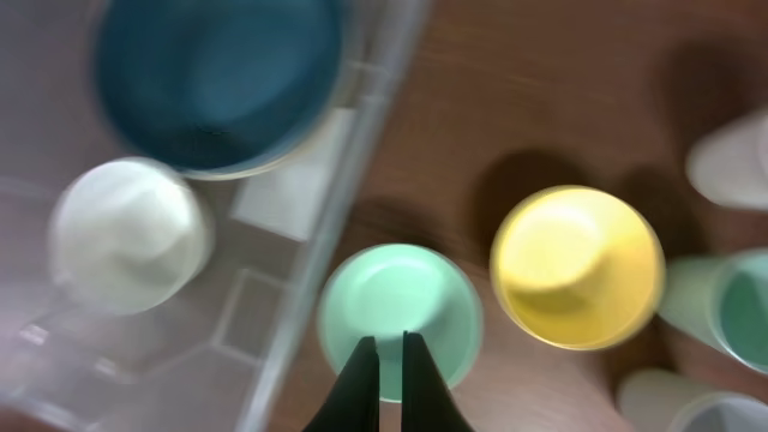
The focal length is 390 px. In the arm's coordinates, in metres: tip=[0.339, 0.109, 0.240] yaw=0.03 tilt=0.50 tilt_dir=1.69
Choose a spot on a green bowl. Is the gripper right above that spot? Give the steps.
Green bowl: at (399, 289)
Where the gripper would land: (395, 274)
Error right in the picture ≈ 0.003 m
Error up in the picture ≈ -0.013 m
Picture right, in the arm's axes = (cos(yaw), sin(yaw)) = (cos(0.03), sin(0.03)) = (1.000, 0.030)
Picture up, in the arm's axes = (-sin(yaw), cos(yaw)) = (-0.030, 1.000)
Move = error right * picture right + error up * picture up = 0.003 * (1.000, 0.030) + (-0.013) * (-0.030, 1.000) = (0.003, -0.013) m
Target = tip + move = (0.339, 0.109) + (0.003, -0.013) = (0.342, 0.096) m
Length of the move = sqrt(0.003^2 + (-0.013)^2) = 0.013 m
Lined up (within 0.02 m)? 0.013 < 0.02, so yes
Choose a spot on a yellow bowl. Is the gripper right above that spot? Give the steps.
Yellow bowl: at (577, 257)
Where the gripper would land: (395, 274)
Error right in the picture ≈ 0.156 m
Error up in the picture ≈ 0.015 m
Picture right, in the arm's axes = (cos(yaw), sin(yaw)) = (cos(0.03), sin(0.03)) = (1.000, 0.030)
Picture up, in the arm's axes = (-sin(yaw), cos(yaw)) = (-0.030, 1.000)
Move = error right * picture right + error up * picture up = 0.156 * (1.000, 0.030) + 0.015 * (-0.030, 1.000) = (0.156, 0.020) m
Target = tip + move = (0.339, 0.109) + (0.156, 0.020) = (0.495, 0.129) m
Length of the move = sqrt(0.156^2 + 0.020^2) = 0.157 m
Lined up (within 0.02 m)? 0.157 >= 0.02, so no
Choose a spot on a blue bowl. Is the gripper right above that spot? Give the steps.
Blue bowl: at (217, 67)
Where the gripper would land: (395, 274)
Error right in the picture ≈ -0.154 m
Error up in the picture ≈ 0.179 m
Picture right, in the arm's axes = (cos(yaw), sin(yaw)) = (cos(0.03), sin(0.03)) = (1.000, 0.030)
Picture up, in the arm's axes = (-sin(yaw), cos(yaw)) = (-0.030, 1.000)
Move = error right * picture right + error up * picture up = -0.154 * (1.000, 0.030) + 0.179 * (-0.030, 1.000) = (-0.159, 0.174) m
Target = tip + move = (0.339, 0.109) + (-0.159, 0.174) = (0.180, 0.283) m
Length of the move = sqrt((-0.159)^2 + 0.174^2) = 0.236 m
Lined up (within 0.02 m)? 0.236 >= 0.02, so no
